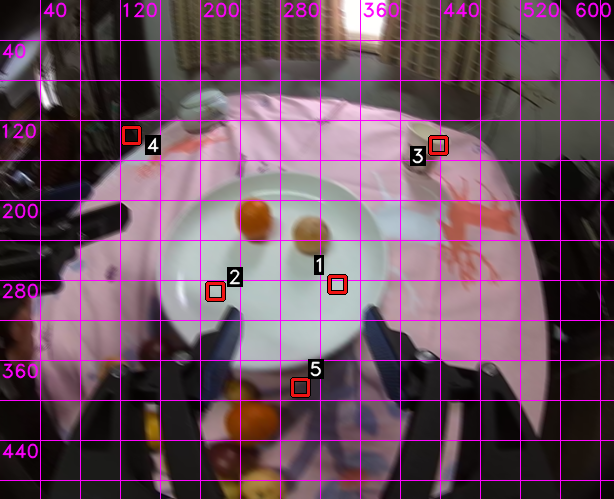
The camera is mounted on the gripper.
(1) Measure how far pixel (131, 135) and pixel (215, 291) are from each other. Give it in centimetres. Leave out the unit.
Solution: 165.8
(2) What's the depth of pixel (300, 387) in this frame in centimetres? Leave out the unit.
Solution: 19.1
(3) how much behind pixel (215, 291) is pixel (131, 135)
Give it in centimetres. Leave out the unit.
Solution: 92.2
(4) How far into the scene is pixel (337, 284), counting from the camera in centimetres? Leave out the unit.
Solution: 24.5
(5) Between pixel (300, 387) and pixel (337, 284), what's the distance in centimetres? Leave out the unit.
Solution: 11.2
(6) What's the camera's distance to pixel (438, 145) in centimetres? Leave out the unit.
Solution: 29.5
